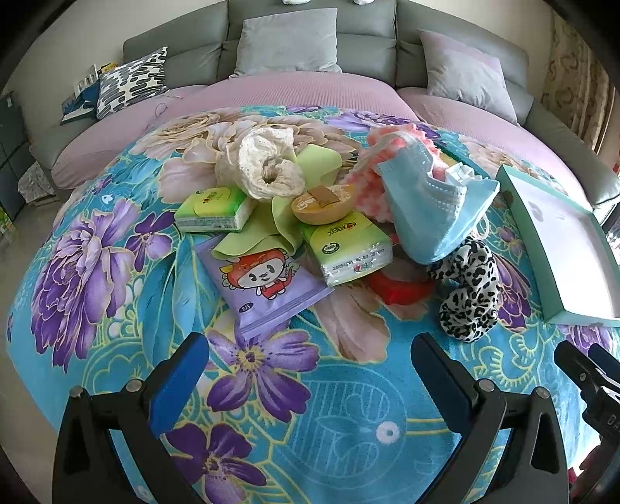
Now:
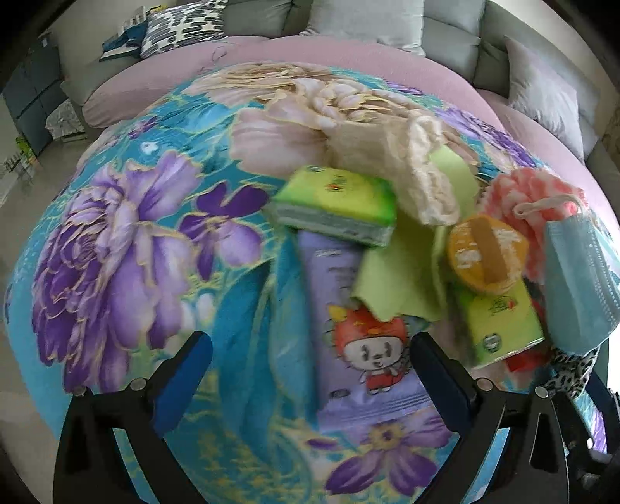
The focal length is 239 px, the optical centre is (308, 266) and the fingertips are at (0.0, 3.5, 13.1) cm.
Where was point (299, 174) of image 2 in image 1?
[189, 198]
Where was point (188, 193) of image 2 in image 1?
[131, 224]
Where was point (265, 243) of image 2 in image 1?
[172, 243]
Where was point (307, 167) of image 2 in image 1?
[195, 192]
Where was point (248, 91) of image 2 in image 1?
[174, 144]
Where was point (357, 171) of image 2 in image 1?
[226, 184]
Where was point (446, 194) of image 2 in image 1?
[293, 178]
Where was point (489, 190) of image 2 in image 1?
[356, 166]
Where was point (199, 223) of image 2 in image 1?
[137, 240]
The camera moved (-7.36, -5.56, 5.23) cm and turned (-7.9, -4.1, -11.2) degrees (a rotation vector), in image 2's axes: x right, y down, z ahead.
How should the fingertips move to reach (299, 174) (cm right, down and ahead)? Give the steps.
In image 1: (189, 198)
Lens distortion: too large to triangulate
Estimated depth ≈ 13.9 cm
Right of the camera ≈ -0.6 cm
Down from the camera ≈ -5.7 cm
From the fingertips = (right, down, depth) - fingertips = (-0.6, -5.7, 13.9) - (0.0, 3.5, 13.1) = (-0.6, -9.2, 0.8) cm
Between the fingers? no
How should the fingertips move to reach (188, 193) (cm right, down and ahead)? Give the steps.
In image 1: (131, 224)
Lens distortion: too large to triangulate
Estimated depth ≈ 15.4 cm
Right of the camera ≈ -8.9 cm
Down from the camera ≈ -5.4 cm
From the fingertips = (right, down, depth) - fingertips = (-8.9, -5.4, 15.4) - (0.0, 3.5, 13.1) = (-8.9, -8.9, 2.3) cm
Between the fingers? no
